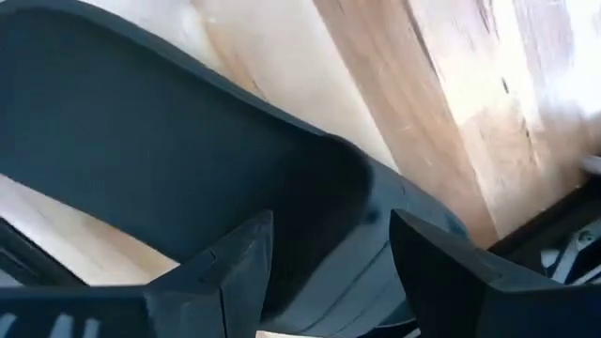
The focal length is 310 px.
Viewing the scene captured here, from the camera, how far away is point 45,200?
0.513 ft

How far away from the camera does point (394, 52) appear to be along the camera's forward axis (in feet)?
0.541

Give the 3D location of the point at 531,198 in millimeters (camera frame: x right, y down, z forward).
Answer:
(165, 21, 222)

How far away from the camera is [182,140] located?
15.6 centimetres

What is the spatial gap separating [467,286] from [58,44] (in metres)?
0.176

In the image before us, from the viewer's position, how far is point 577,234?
0.209 m

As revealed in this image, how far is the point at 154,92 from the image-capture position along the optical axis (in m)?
0.146

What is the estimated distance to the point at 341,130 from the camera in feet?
0.568

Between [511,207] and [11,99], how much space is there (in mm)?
299

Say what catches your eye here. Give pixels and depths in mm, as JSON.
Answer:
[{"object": "black slide", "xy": [189, 141], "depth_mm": 157}]

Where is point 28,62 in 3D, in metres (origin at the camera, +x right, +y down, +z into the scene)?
(-0.122, -0.047, 0.132)

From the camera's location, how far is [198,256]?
0.230 feet

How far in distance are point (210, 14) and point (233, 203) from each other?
0.316ft

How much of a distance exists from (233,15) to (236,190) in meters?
0.088

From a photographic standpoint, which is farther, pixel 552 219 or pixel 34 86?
pixel 552 219

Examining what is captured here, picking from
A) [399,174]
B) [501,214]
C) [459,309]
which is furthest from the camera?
[501,214]

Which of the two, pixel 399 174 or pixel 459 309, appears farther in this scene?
pixel 399 174

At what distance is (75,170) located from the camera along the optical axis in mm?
151
